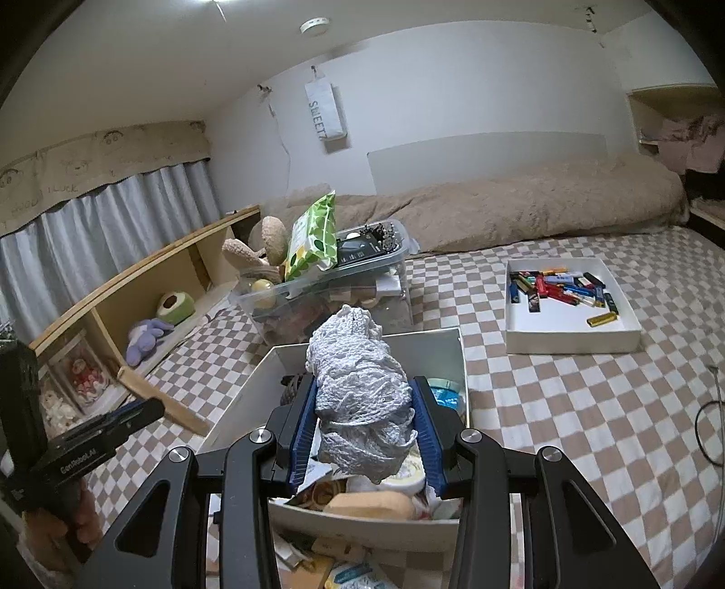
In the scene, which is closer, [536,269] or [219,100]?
[536,269]

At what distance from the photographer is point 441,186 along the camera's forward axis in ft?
3.270

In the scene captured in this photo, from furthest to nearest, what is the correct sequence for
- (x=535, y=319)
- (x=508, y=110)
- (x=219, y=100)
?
1. (x=219, y=100)
2. (x=508, y=110)
3. (x=535, y=319)

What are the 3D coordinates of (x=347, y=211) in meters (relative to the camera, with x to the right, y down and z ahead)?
(-0.068, -0.401, 1.064)

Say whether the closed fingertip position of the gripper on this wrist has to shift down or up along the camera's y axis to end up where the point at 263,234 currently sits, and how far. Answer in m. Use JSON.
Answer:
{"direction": "up", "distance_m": 0.186}

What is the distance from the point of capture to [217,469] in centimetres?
6.4

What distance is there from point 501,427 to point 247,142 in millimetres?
1544

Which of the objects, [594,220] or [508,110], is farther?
[508,110]

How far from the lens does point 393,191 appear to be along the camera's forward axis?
115.9cm

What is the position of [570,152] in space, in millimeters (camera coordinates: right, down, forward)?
(906, -702, 834)

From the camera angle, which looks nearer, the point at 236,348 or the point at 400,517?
the point at 400,517

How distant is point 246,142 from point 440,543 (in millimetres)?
1613

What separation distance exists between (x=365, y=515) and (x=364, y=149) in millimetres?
1264

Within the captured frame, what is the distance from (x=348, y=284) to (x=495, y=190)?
2.265 ft

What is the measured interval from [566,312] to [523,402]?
0.257 meters

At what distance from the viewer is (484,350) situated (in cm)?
47.0

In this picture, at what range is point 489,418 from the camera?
1.120ft

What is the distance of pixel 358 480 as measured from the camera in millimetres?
239

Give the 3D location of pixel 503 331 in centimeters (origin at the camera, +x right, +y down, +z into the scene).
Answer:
(26.9, 3.9, 49.6)

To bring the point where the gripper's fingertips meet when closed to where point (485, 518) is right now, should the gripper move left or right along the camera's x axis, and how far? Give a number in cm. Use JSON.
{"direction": "right", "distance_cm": 2.6}

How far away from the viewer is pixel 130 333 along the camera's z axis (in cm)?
71.0

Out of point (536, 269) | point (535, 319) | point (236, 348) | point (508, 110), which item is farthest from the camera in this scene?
point (508, 110)

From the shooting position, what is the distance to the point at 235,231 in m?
1.145

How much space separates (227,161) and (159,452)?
142.7 cm

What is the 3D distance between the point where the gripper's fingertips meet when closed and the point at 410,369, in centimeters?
29.1

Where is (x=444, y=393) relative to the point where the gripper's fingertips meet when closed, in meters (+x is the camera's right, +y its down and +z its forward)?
(0.100, 0.068, 0.206)

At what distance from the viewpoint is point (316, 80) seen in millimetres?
870
